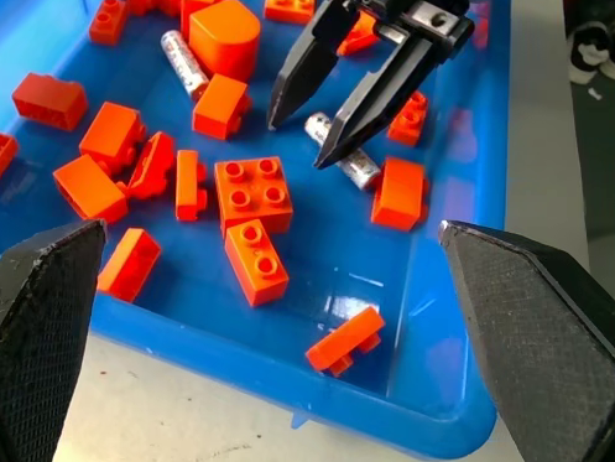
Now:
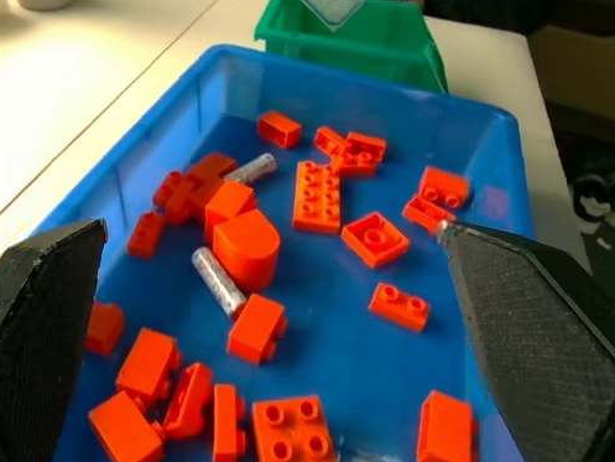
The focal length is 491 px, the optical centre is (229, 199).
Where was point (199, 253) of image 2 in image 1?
[168, 36]
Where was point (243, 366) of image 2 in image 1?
[207, 138]
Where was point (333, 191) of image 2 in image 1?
out of view
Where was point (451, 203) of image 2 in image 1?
out of view
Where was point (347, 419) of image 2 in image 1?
[307, 183]
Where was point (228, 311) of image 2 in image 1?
[189, 89]
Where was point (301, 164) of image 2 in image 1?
out of view
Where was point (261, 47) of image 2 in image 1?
out of view
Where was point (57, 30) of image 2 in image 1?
out of view
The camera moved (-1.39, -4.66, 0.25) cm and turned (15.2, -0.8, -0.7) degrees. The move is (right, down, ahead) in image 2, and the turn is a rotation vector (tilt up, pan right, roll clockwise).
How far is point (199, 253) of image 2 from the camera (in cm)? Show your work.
In image 1: (168, 36)
Lens distortion: small
Without the rotation = (168, 36) rotated by (-15.2, 0.8, 0.7) degrees = (179, 171)
Shift in y = 171 − 253 = -82 px
Pixels from centre = 171 − 199 = -28 px
Depth = (focal length × move down − pixels from centre × move ahead) / shift = (491 × (-4.66) − (-28) × 0.25) / (-82) = (-2288.06 − (-7)) / (-82) = -2281.06 / (-82) = 27.8 cm
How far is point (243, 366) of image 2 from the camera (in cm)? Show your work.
In image 1: (207, 138)
Lens distortion: small
Without the rotation = (207, 138) rotated by (-15.2, 0.8, 0.7) degrees = (214, 269)
Shift in y = 269 − 366 = -97 px
Pixels from centre = 269 − 199 = 70 px
Depth = (focal length × move down − pixels from centre × move ahead) / shift = (491 × (-4.66) − 70 × 0.25) / (-97) = (-2288.06 − 17.5) / (-97) = -2305.56 / (-97) = 23.8 cm
